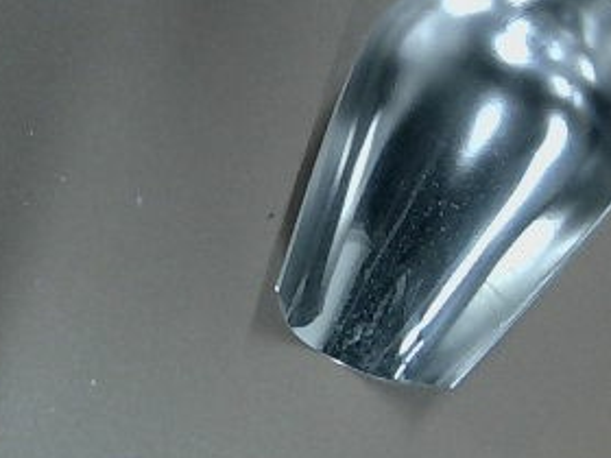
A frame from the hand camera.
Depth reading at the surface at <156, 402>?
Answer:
34.7 cm.
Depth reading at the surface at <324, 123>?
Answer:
35.3 cm.
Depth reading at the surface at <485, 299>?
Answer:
33.9 cm.
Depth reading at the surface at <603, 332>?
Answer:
37.3 cm.
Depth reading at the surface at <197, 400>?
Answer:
35.0 cm.
